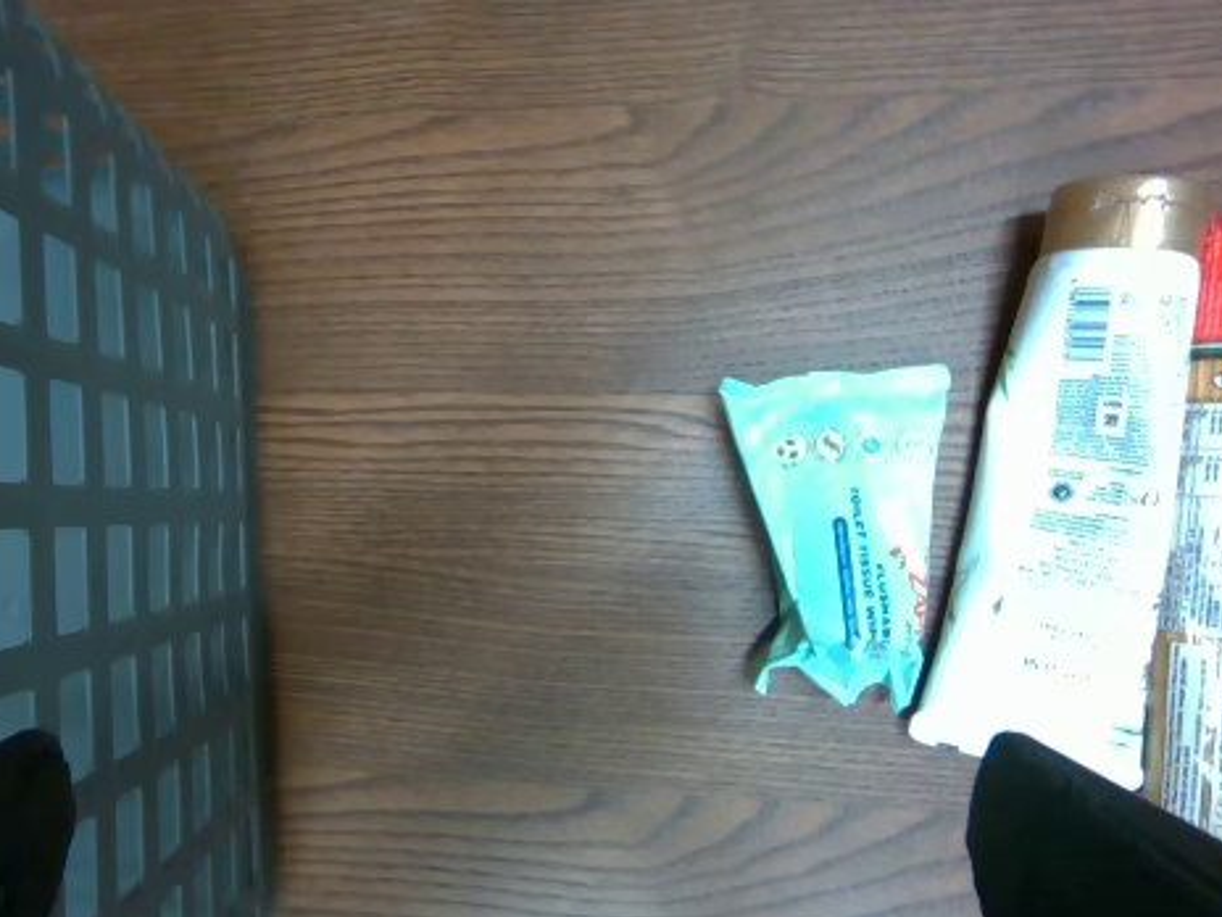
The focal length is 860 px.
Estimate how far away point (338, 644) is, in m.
0.372
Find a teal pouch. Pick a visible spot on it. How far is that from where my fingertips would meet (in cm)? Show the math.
Where the fingertips would meet: pixel (498, 780), depth ≈ 9.5 cm
Teal pouch: pixel (833, 430), depth ≈ 31.5 cm
Forward = object depth − fingertip depth = 31.5 − 9.5 = 22.0 cm
Right of the fingertips ≈ 12.2 cm
Down from the fingertips ≈ -5.1 cm
Distance = √(forward² + right² + down²) = √(22.0² + 12.2² + (-5.1)²) = 25.7 cm
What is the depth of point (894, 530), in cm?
30.8
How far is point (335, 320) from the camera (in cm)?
37.6
